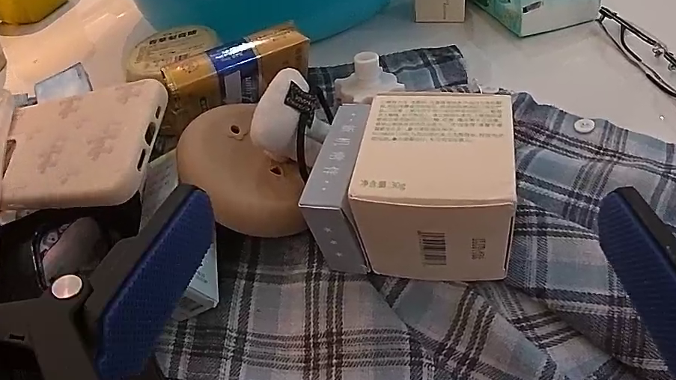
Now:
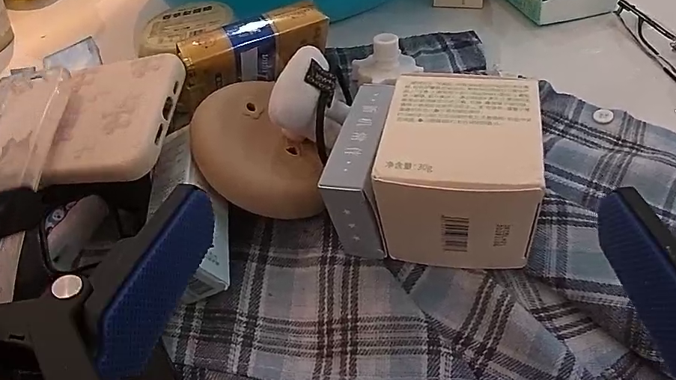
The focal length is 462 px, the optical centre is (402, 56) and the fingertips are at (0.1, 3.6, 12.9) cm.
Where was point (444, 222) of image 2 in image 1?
[421, 238]
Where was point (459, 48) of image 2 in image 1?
[440, 63]
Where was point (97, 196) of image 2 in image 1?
[89, 218]
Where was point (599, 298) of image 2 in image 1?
[578, 306]
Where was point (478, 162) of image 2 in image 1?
[450, 179]
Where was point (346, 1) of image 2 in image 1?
[328, 21]
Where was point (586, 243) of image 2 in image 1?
[566, 253]
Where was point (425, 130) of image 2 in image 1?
[399, 149]
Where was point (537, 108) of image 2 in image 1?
[510, 123]
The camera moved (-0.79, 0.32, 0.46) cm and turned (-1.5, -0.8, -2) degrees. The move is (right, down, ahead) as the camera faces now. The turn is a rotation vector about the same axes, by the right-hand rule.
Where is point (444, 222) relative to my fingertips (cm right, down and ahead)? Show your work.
Match in image 1: (421, 238)
Lens distortion: small
With the camera's turn undone = (421, 238) rotated by (1.5, 0.8, 2) degrees = (421, 225)
Parallax in x = 421 − 444 = -23 px
Pixels from centre = 421 − 402 = 19 px
Depth = (focal length × move right − pixels from centre × move ahead) / parallax = (462 × (-0.79) − 19 × 0.46) / (-23) = (-364.98 − 8.74) / (-23) = -373.72 / (-23) = 16.2 cm
Right of the camera ≈ 1.6 cm
Down from the camera ≈ 6.2 cm
Offset = (right, down, depth) − fingertips = (1.6, 6.2, 16.2) − (0.1, 3.6, 12.9) = (1.5, 2.6, 3.3) cm
Between the fingers? no
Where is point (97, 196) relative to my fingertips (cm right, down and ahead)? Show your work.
Match in image 1: (89, 218)
Lens distortion: too large to triangulate
Depth by eye ≈ 18.1 cm
Right of the camera ≈ -14.8 cm
Down from the camera ≈ 6.8 cm
Offset = (right, down, depth) − fingertips = (-14.8, 6.8, 18.1) − (0.1, 3.6, 12.9) = (-14.9, 3.2, 5.2) cm
Between the fingers? no
